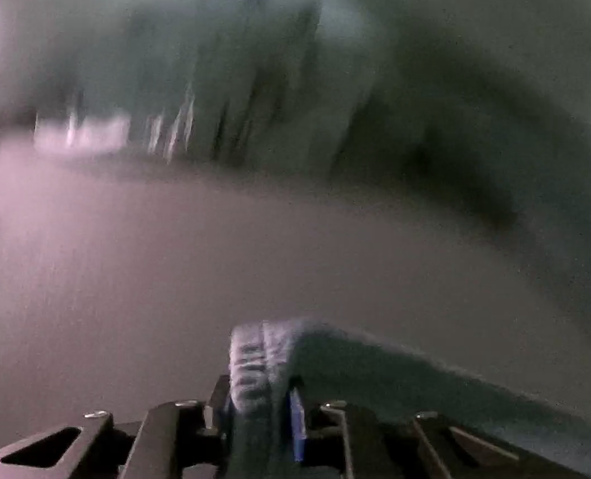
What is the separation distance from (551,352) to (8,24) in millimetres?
577

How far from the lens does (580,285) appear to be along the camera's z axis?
10.97 inches

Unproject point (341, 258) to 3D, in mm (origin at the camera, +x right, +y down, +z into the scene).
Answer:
(29, 12, 270)

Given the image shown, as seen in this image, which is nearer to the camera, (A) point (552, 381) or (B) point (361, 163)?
(A) point (552, 381)

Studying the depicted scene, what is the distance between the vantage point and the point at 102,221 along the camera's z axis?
27.5cm

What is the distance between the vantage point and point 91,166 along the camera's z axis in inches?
12.48

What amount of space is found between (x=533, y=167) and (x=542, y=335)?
20.9cm

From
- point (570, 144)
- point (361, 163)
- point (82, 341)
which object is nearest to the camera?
point (82, 341)

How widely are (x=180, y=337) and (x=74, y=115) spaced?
0.810ft

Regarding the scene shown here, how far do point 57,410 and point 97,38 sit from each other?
1.142ft

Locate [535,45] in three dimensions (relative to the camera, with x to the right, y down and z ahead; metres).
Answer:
(0.302, -0.250, 0.423)

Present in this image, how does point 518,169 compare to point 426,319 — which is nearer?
point 426,319

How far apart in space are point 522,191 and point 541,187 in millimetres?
31

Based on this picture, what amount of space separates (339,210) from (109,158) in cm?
19.1

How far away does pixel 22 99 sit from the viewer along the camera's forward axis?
37.1 centimetres

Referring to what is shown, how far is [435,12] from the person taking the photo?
18.85 inches

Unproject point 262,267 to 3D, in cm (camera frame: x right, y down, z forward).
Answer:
(-2.1, 1.8, 25.9)

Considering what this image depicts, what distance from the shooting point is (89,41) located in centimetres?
35.6

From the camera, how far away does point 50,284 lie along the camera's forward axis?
0.235m

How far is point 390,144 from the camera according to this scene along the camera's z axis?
0.365m

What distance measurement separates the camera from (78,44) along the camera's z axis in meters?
0.364

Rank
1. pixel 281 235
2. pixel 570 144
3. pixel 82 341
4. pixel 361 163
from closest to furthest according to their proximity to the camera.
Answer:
pixel 82 341, pixel 281 235, pixel 361 163, pixel 570 144

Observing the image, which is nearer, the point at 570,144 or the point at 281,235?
the point at 281,235
